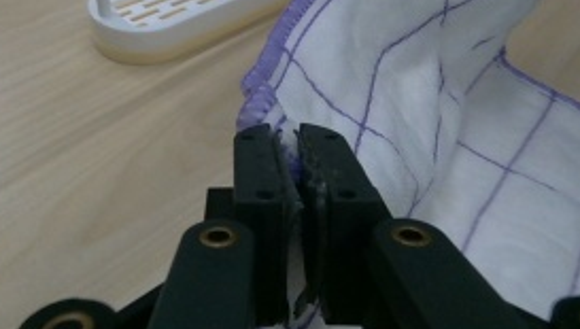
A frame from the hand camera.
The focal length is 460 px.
Comparing how far the purple hem @ (266,68) and the surface at (330,164) are from the camera, the farther is the purple hem @ (266,68).
In the real scene, the surface at (338,111) and the purple hem @ (266,68) are separated by 3.1 cm, point to point.
The surface at (69,90) lies at roughly 24.9 cm from the camera.
